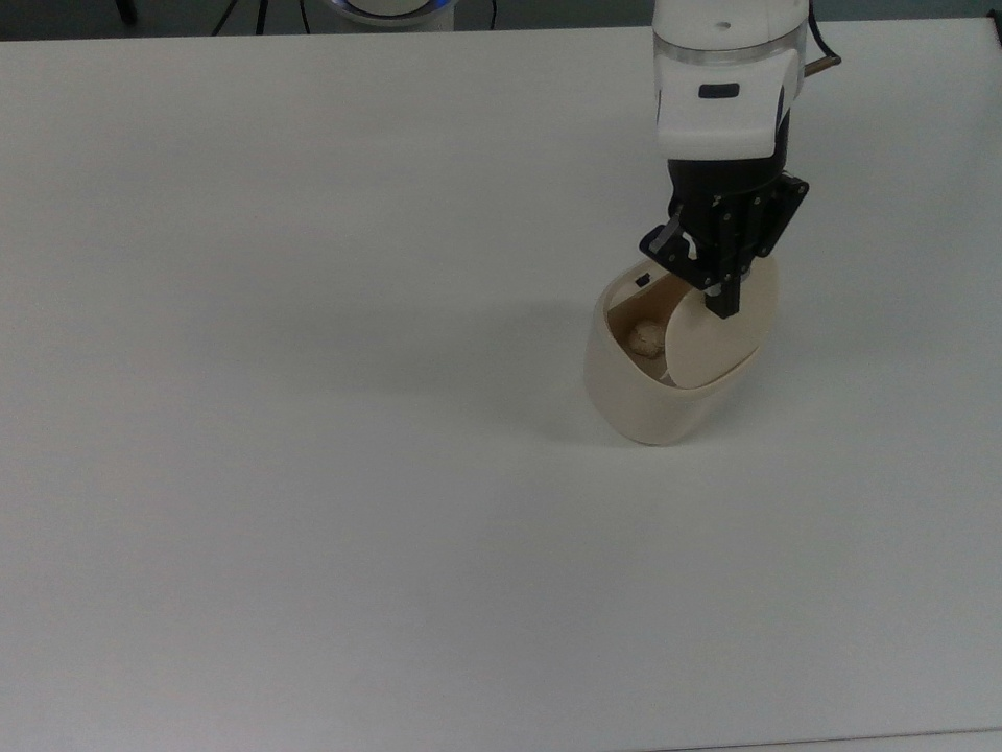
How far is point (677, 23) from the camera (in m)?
0.52
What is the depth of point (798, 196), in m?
0.65
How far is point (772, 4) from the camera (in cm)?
50.3
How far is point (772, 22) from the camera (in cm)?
50.8
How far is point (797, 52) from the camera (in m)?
0.53
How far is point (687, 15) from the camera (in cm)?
51.5
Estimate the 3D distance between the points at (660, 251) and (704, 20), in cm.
15.8
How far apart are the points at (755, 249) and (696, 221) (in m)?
0.07
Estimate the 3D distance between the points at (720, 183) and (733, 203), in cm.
4.4
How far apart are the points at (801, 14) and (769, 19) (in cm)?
2.4
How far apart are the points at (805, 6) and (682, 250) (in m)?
0.17
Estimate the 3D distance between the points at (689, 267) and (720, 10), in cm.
18.3
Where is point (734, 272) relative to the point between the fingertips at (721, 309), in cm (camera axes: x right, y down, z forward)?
-0.1, -2.4, -3.5
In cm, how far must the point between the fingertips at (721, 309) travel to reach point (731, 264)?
4.6
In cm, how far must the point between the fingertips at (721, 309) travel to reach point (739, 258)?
5.5
